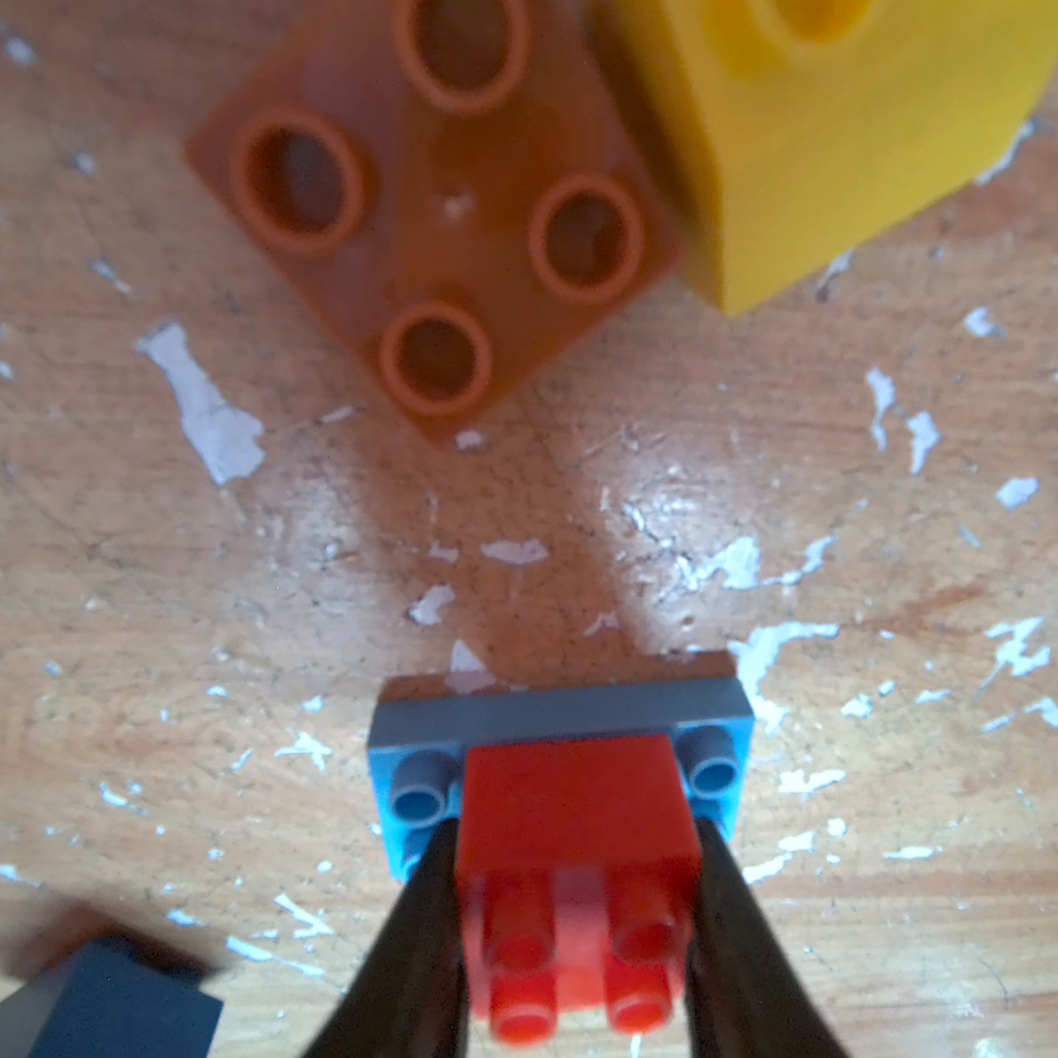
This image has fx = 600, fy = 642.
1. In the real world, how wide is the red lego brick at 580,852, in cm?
3.1 centimetres
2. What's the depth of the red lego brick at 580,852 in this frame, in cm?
7.8 centimetres
